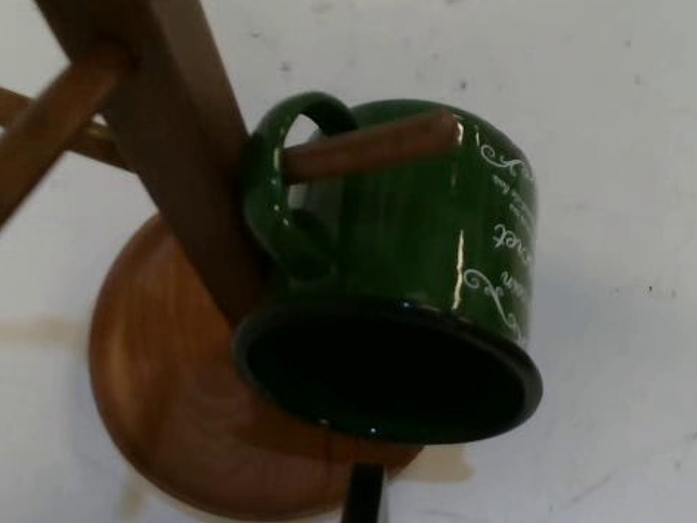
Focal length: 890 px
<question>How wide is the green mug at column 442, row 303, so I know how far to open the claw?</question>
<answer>It measures about 7.3 centimetres.</answer>
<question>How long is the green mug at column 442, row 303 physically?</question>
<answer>I make the green mug at column 442, row 303 about 11.0 centimetres.</answer>
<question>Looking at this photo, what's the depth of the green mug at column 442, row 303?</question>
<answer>22.8 centimetres.</answer>
